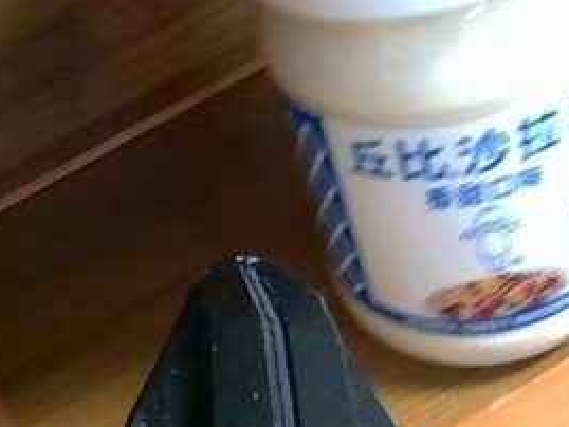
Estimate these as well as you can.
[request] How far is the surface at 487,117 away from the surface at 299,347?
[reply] approx. 0.056 m
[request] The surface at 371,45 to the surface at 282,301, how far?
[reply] approx. 0.044 m
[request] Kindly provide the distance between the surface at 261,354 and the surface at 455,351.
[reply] approx. 0.091 m
